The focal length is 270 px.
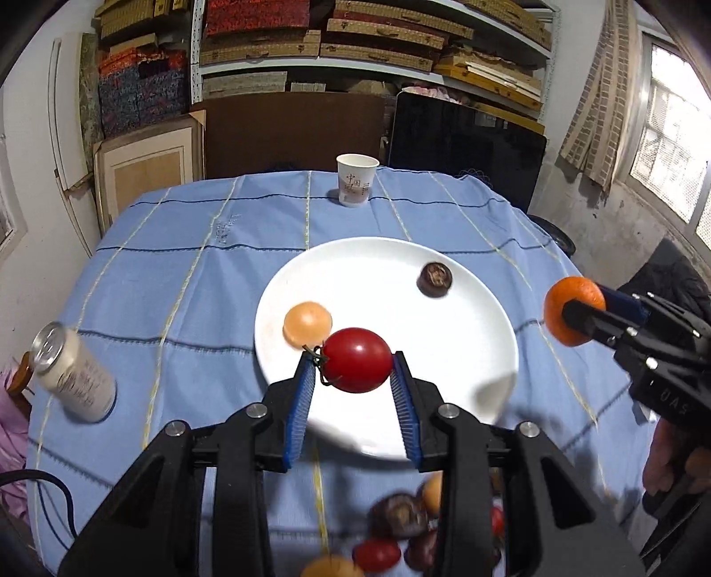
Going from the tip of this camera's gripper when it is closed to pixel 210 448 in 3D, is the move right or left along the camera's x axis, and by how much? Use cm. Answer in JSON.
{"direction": "left", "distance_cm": 4.1}

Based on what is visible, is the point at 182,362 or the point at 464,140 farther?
the point at 464,140

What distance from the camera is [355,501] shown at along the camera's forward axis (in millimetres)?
162

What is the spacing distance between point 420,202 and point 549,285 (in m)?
0.296

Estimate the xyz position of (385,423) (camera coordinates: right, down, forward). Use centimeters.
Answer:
(2.8, 10.7, 20.5)

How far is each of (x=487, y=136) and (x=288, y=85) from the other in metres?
1.017

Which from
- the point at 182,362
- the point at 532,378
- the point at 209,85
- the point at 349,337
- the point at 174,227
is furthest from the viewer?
the point at 209,85

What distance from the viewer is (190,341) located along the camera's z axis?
24.4 centimetres

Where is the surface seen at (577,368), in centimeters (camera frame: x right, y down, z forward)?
(29.8, 10.0, 25.8)

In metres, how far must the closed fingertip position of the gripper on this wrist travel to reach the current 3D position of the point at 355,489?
0.121

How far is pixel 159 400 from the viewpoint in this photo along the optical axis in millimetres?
194

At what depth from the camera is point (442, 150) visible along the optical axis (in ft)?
3.801

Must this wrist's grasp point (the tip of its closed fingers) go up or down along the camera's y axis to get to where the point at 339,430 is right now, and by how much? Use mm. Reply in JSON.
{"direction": "down", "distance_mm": 63}

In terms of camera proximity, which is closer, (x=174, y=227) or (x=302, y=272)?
(x=302, y=272)

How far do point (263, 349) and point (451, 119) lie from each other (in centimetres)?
133.0

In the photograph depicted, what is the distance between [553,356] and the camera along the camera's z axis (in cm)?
27.7

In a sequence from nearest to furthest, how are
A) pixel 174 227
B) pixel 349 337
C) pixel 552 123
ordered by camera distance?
1. pixel 349 337
2. pixel 174 227
3. pixel 552 123

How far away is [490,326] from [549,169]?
1692 millimetres

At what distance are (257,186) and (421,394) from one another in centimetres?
52.4

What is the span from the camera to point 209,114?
910 millimetres

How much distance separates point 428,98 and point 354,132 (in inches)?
15.25

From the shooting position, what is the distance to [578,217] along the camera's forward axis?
1.146m

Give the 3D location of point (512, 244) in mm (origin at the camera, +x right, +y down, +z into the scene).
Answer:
(280, -85, 412)

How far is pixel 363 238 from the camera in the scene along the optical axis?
0.337 m

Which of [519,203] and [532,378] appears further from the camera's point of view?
[519,203]

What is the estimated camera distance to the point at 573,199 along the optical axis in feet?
3.773

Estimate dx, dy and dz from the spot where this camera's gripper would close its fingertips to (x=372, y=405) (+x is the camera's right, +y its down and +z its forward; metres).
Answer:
(0.018, 0.060, 0.086)
